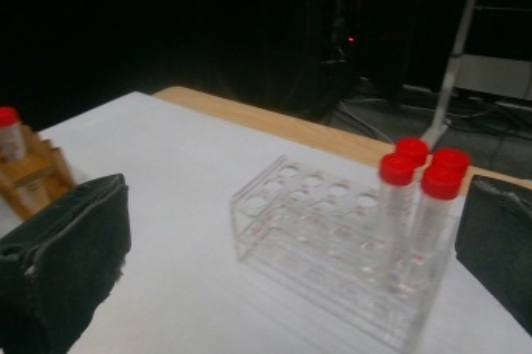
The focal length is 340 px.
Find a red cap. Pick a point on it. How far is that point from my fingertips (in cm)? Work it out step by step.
Where the fingertips would meet: at (284, 187), depth ≈ 11.2 cm
Red cap: at (398, 166), depth ≈ 20.1 cm
Forward = object depth − fingertip depth = 20.1 − 11.2 = 8.9 cm
Right of the fingertips ≈ 7.5 cm
Down from the fingertips ≈ -0.8 cm
Total distance = √(forward² + right² + down²) = √(8.9² + 7.5² + (-0.8)²) = 11.7 cm
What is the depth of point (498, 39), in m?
1.547
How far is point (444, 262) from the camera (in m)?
0.208
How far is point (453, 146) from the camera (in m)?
1.546
